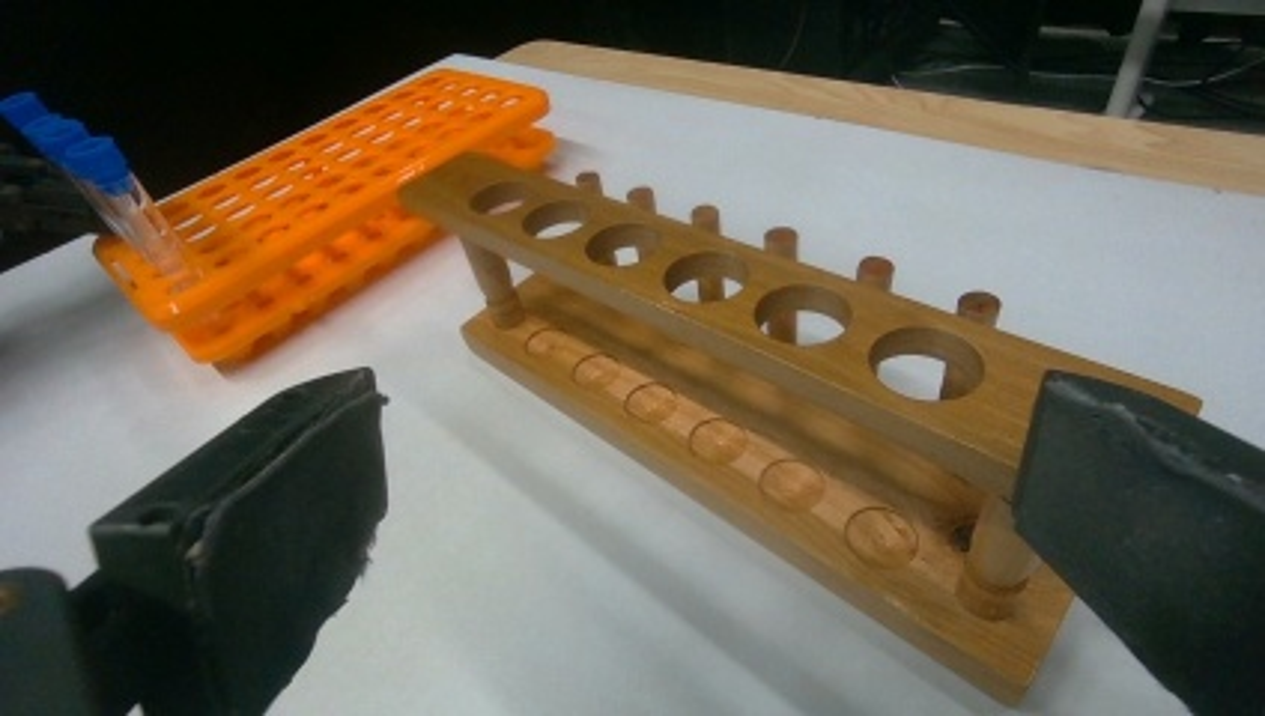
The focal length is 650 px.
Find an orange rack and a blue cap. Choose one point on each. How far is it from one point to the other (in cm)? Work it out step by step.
Orange rack: pixel (290, 225), depth ≈ 32.4 cm
Blue cap: pixel (93, 159), depth ≈ 25.2 cm
Offset across the image ≈ 4.1 cm
Depth offset = 32.4 − 25.2 = 7.2 cm
Total distance = √(offset across the image² + depth offset²) = √(4.1² + 7.2²) = 8.3 cm
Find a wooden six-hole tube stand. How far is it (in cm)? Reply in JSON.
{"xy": [765, 425], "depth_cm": 22.2}
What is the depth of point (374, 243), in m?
0.351
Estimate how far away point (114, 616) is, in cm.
5.5
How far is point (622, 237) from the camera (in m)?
0.201
